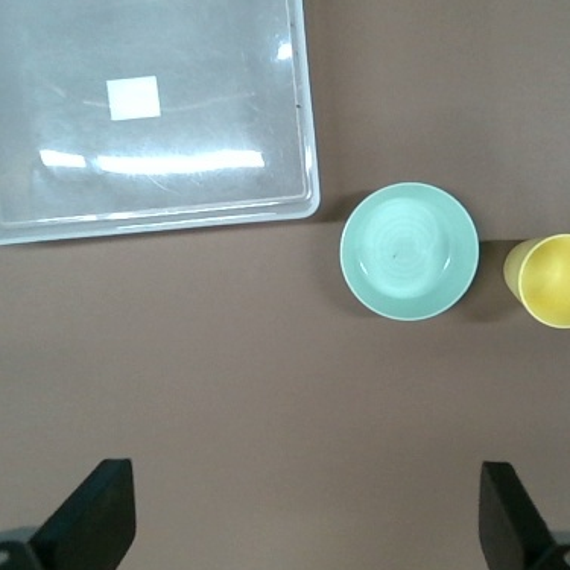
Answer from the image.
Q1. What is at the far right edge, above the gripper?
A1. It is a yellow cup.

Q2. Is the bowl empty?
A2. Yes, it's empty.

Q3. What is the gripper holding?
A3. Nothing.

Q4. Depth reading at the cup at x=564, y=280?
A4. 20.8 inches

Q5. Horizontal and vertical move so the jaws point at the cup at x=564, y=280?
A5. 8.2 inches to the right and 1.0 inches up

